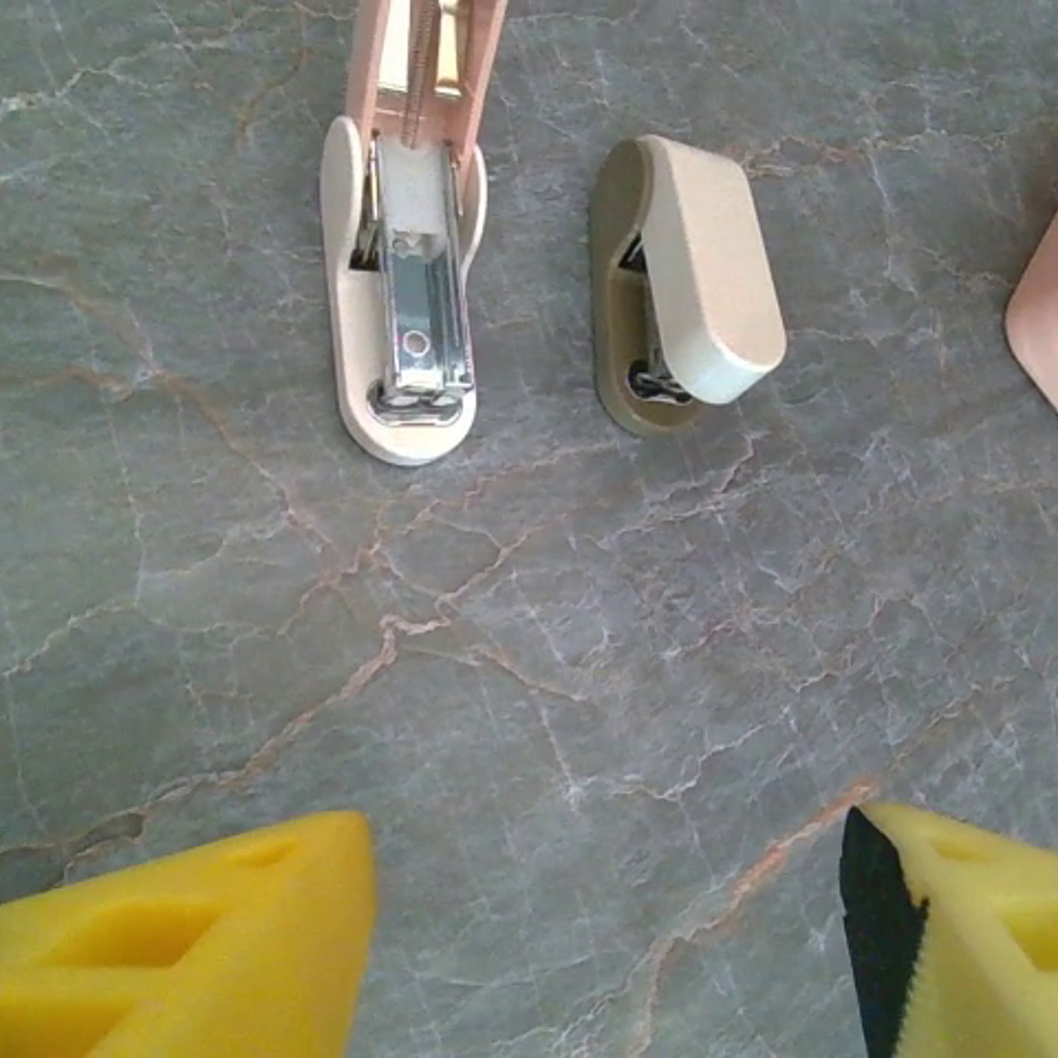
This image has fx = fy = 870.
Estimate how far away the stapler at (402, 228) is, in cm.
17.6
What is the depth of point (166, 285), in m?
0.16
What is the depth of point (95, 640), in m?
0.15
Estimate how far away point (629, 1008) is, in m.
0.19
